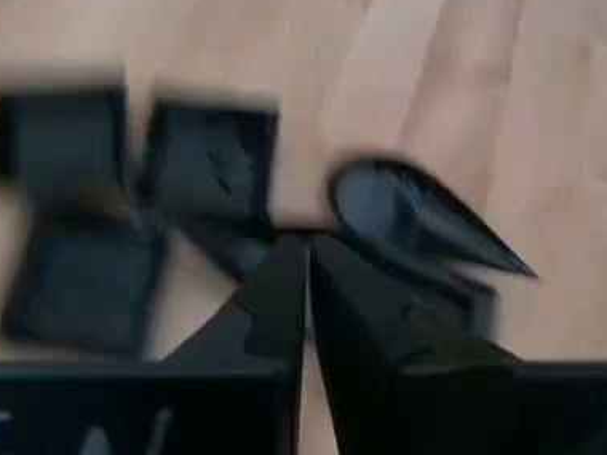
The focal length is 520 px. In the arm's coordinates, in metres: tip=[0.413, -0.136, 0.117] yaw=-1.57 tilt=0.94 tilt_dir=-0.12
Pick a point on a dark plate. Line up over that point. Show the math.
Dark plate: at (232, 251)
Going straight down, the gripper lands at: (241, 377)
Error right in the picture ≈ -0.007 m
Error up in the picture ≈ 0.047 m
Picture right, in the arm's axes = (cos(yaw), sin(yaw)) = (cos(-1.57), sin(-1.57)) = (0.001, -1.000)
Picture up, in the arm's axes = (-sin(yaw), cos(yaw)) = (1.000, 0.001)
Move = error right · picture right + error up · picture up = -0.007 · (0.001, -1.000) + 0.047 · (1.000, 0.001) = (0.047, 0.007) m
Goal = tip + move = (0.413, -0.136) + (0.047, 0.007) = (0.460, -0.129) m
Length of the move = √(0.047² + 0.007²) = 0.048 m
Lined up to begin with (within 0.02 m)? 0.048 ≥ 0.02, so no
